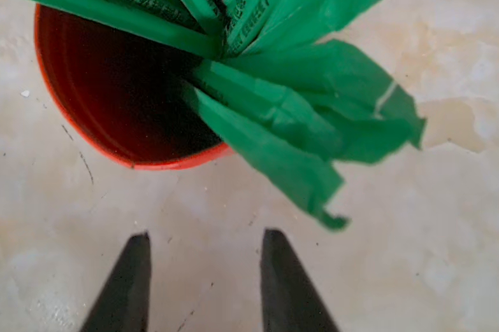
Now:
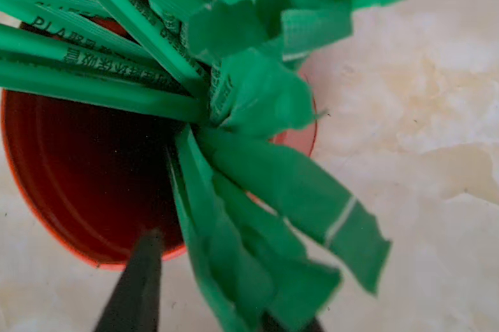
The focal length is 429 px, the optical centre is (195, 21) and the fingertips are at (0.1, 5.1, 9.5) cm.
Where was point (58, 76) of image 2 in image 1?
out of view
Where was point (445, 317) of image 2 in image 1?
[423, 252]
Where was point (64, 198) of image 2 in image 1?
[87, 114]
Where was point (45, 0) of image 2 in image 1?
out of view
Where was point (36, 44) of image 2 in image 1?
out of view
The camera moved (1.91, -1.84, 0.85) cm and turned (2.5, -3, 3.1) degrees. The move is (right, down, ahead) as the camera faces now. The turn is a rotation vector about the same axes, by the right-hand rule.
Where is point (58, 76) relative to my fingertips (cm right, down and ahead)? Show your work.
Same point in image 1: out of view, so can't triangulate
Depth by eye ~ 16.0 cm
Right of the camera ~ -5.1 cm
Down from the camera ~ 1.9 cm
From the fingertips = (right, down, depth) - fingertips = (-5.1, 1.9, 16.0) - (0.1, 5.1, 9.5) = (-5.2, -3.2, 6.5) cm
Between the fingers? no
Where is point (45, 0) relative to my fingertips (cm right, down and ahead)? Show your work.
Same point in image 1: out of view, so can't triangulate
Depth by eye ~ 14.6 cm
Right of the camera = (x - centre x) * depth / focal length = (45 - 195) * 14.6 / 429 = -5.1 cm
Down from the camera = (y - centre y) * depth / focal length = (0 - 21) * 14.6 / 429 = -0.7 cm
From the fingertips = (right, down, depth) - fingertips = (-5.1, -0.7, 14.6) - (0.1, 5.1, 9.5) = (-5.2, -5.8, 5.1) cm
Between the fingers? no
